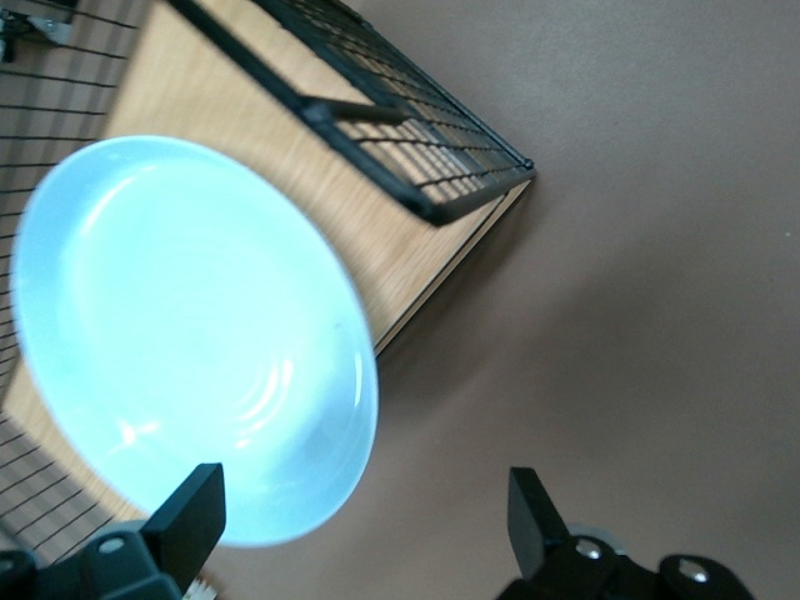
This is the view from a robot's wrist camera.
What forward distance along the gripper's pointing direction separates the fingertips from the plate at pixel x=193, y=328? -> 6.3 cm or so.
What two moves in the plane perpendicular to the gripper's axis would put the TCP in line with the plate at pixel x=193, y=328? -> The sideways and vertical offset from the gripper's axis to the plate at pixel x=193, y=328 is 8.5 cm left and 4.1 cm up.
